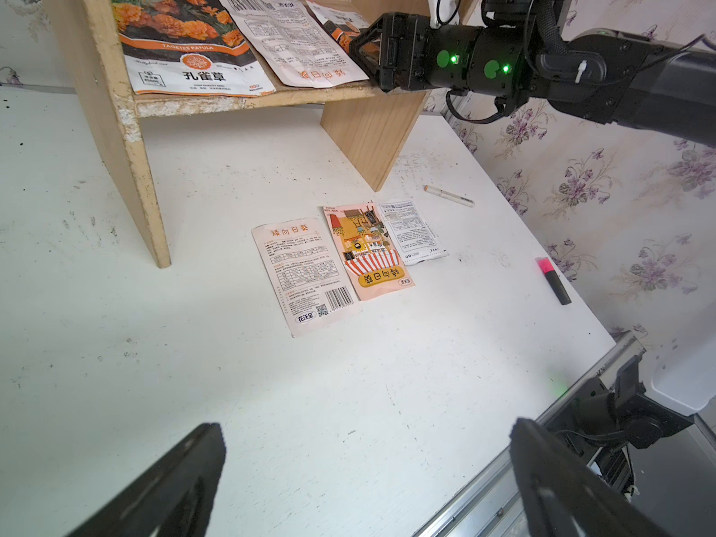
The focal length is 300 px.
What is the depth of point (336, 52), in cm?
36.7
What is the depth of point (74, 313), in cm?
32.1
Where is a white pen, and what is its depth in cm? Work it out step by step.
Position in the image: (434, 191)
Edge pixels: (423, 187), (474, 204)
Size in the image = √((474 − 423)² + (204 − 187)²) = 54 px
Real size ≈ 13.0 cm
Depth = focal length × real size / size in the image = 300 × 13.0 / 54 = 72.2 cm
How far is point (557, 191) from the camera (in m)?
0.772
